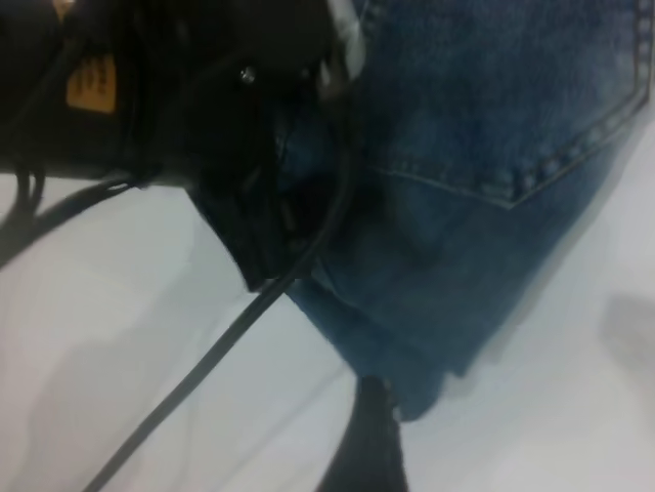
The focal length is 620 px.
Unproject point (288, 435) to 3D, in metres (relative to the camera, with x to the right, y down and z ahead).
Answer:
(-0.021, 0.115, 0.390)

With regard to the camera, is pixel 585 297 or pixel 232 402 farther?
pixel 232 402

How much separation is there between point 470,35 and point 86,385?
388 millimetres

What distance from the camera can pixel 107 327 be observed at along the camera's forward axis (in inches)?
19.27

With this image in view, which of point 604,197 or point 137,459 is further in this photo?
point 137,459

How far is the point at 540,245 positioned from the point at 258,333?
0.625ft

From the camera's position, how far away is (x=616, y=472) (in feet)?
0.93

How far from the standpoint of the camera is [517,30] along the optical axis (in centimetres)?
29.9

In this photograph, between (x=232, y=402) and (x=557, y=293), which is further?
(x=232, y=402)

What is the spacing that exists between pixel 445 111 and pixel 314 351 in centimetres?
16.1

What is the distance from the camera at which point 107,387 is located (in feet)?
1.60

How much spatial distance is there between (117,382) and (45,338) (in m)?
0.10

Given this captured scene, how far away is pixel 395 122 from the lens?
1.089ft

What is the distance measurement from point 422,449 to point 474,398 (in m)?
0.04

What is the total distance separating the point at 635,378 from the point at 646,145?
10.5cm

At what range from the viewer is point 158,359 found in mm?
458

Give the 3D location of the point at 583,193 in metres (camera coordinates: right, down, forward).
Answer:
(0.120, -0.027, 0.288)

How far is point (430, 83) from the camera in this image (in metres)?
0.32

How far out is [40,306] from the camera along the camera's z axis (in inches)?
21.22

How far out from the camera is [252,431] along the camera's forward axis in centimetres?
40.7

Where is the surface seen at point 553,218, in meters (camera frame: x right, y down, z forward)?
(0.108, -0.015, 0.293)
